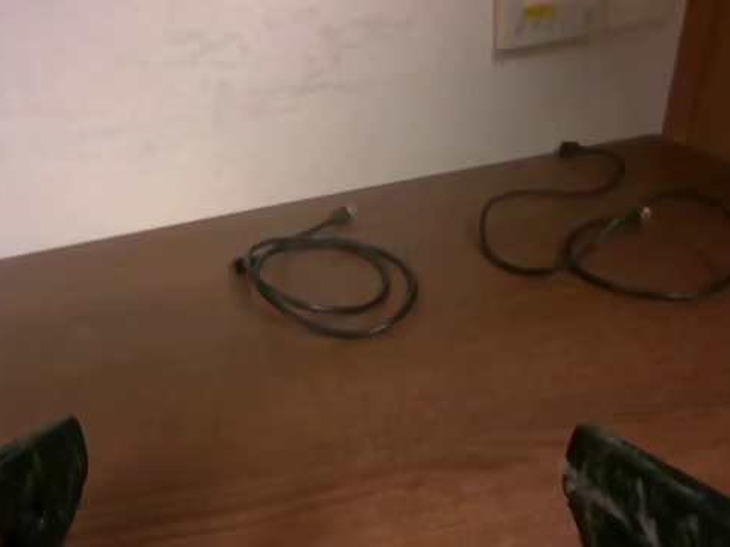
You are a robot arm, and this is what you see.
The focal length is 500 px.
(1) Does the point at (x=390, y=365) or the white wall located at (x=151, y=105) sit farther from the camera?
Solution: The white wall located at (x=151, y=105)
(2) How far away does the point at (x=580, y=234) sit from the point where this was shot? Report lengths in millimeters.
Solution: 482 millimeters
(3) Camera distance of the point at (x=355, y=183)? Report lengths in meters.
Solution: 0.627 meters
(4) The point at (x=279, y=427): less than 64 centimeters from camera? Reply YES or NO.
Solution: YES
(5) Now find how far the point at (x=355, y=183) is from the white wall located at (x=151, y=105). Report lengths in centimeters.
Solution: 25.4 centimeters
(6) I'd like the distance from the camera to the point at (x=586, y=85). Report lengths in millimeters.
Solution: 634 millimeters
